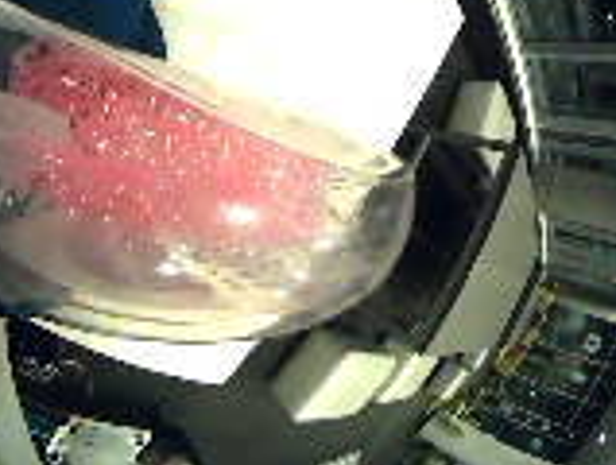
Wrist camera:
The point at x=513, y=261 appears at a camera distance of 146 cm.
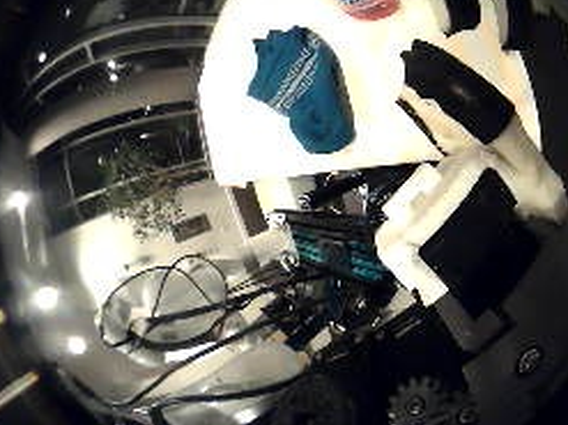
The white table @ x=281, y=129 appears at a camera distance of 51 cm.
